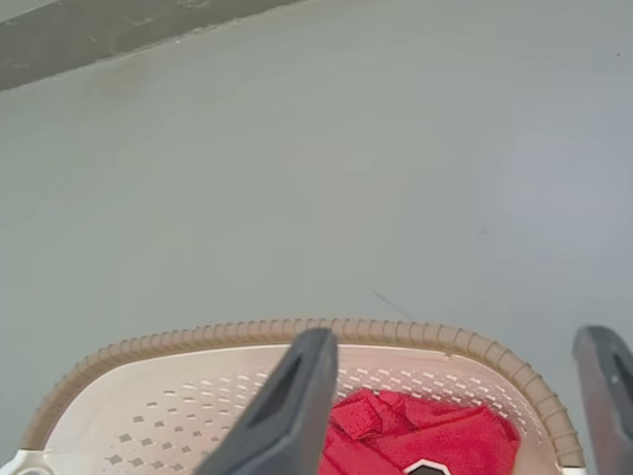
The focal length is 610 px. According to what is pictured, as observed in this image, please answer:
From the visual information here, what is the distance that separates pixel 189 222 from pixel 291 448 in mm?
477

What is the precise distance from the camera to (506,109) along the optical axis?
43.2 centimetres

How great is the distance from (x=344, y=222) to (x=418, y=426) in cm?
19.2

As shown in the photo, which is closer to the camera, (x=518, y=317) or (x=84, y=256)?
(x=518, y=317)

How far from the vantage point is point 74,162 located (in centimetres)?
65.8

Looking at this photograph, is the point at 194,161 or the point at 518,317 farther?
the point at 194,161

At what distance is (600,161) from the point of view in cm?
37.9

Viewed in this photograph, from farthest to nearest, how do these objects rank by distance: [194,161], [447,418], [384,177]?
[194,161] → [384,177] → [447,418]

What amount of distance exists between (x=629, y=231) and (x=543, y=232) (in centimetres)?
5.4

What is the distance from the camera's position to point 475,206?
0.41m

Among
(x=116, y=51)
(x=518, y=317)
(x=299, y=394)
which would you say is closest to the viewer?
(x=299, y=394)

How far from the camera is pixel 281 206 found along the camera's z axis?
0.50 meters

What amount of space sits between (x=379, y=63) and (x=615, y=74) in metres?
0.19

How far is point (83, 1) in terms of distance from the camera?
62.9cm

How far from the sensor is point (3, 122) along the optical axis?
29.58 inches

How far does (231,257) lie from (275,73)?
17.5cm

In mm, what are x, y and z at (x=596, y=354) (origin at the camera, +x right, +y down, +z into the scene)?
(45, 19, 91)

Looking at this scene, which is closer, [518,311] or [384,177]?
[518,311]

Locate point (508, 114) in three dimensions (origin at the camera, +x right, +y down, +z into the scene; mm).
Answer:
(139, -90, 430)

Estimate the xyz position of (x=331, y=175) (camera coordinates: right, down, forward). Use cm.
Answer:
(1.3, -4.8, 48.8)

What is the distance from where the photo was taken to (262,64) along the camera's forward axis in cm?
57.8

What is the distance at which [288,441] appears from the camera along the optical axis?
8.1 centimetres

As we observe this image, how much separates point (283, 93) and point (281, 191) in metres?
0.10
